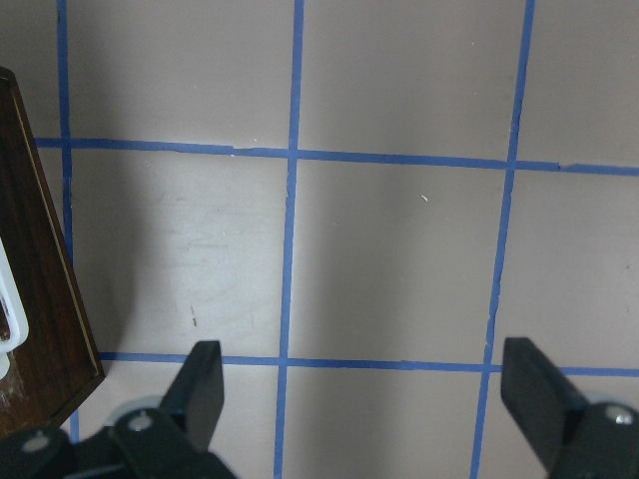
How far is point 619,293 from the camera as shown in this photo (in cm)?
53.3

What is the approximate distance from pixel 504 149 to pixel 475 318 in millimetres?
193

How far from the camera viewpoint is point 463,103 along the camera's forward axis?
50.5cm

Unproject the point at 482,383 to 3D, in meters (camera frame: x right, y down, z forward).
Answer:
(0.185, 0.164, 0.534)

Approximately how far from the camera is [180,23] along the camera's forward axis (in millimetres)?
485

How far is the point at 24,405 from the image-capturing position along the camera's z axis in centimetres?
39.6

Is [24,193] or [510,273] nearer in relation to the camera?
[24,193]

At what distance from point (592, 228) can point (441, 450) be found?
0.309 metres

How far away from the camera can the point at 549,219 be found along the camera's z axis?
524mm

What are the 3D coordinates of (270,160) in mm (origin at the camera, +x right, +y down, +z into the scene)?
(-57, -89, 505)

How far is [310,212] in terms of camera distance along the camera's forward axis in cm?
51.1

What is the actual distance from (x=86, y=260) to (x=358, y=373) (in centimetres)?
32.8

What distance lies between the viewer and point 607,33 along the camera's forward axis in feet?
1.661

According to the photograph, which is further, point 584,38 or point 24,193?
point 584,38

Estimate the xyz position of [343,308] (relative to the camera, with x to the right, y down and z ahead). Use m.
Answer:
(0.025, 0.076, 0.521)

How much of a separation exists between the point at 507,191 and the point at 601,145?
0.389ft

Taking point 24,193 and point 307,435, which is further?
point 307,435

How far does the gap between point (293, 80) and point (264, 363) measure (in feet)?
1.029

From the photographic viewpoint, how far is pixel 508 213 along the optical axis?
52.1 centimetres

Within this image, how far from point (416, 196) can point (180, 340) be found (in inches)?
12.18

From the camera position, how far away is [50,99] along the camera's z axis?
1.597 ft
